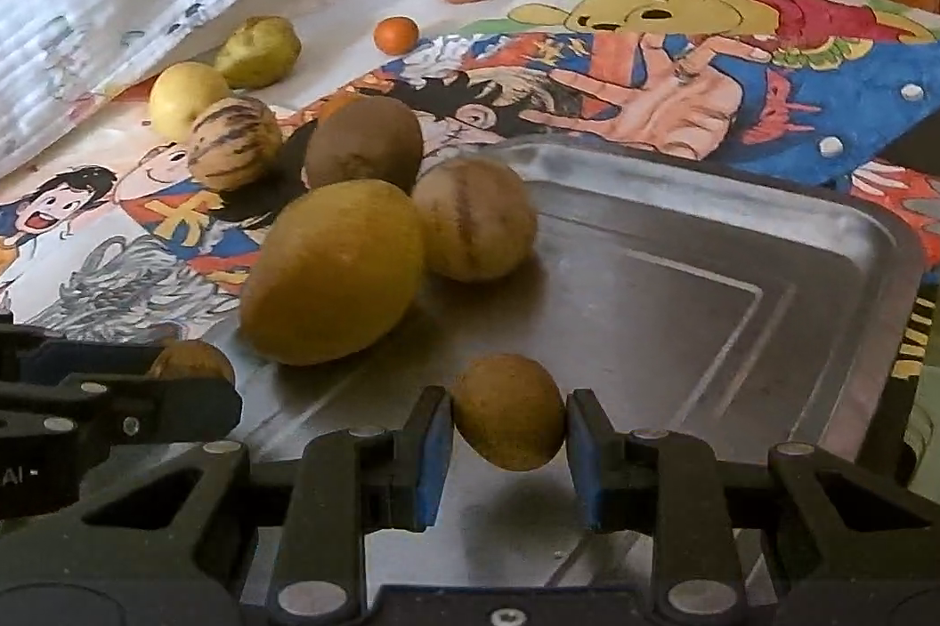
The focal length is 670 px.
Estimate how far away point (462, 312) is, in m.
0.234
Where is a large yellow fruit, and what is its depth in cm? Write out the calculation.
Position in the image: (335, 277)
Edges: (297, 365), (377, 179)
Span in the image = sqrt((377 - 297)^2 + (365 - 179)^2) = 202 px
True span ≈ 6.6 cm
Depth = focal length * true span / span in the image = 670 * 6.6 / 202 = 21.9 cm
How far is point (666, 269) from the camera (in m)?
0.236
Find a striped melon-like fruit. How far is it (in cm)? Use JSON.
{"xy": [236, 137], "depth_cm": 31.1}
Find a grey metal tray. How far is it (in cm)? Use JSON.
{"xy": [741, 314], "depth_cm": 21.0}
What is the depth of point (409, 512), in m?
0.098
